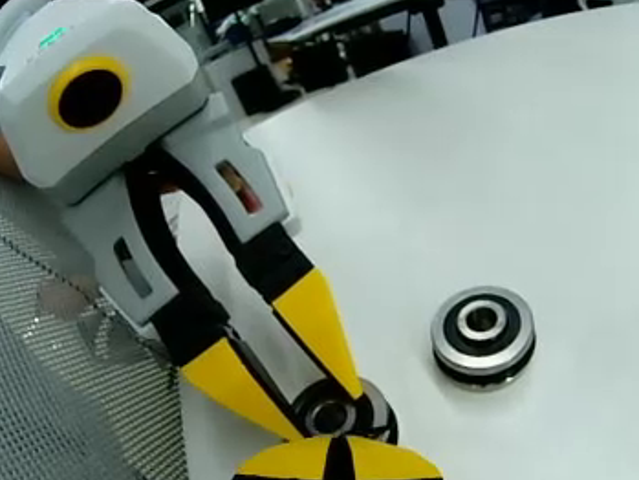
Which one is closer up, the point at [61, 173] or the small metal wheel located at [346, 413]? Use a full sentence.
Measured from the camera, the closer of the point at [61, 173] and the small metal wheel located at [346, 413] is the point at [61, 173].

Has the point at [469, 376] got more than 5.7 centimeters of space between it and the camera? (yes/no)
yes

